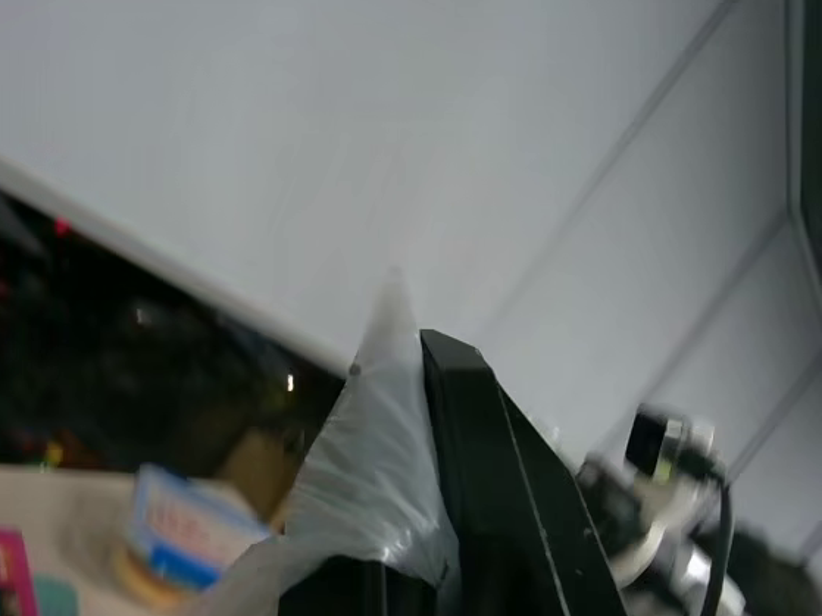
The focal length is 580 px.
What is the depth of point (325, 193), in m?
0.829
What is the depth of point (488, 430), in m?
0.067
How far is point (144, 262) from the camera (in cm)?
77.5
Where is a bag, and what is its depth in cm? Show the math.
Location: (366, 456)
Edges: (297, 473), (457, 566)
Size in the image = √((457 - 297)² + (566 - 473)²) = 185 px
True size ≈ 2.1 cm
Distance = focal length × true size / size in the image = 580 × 2.1 / 185 = 6.6 cm
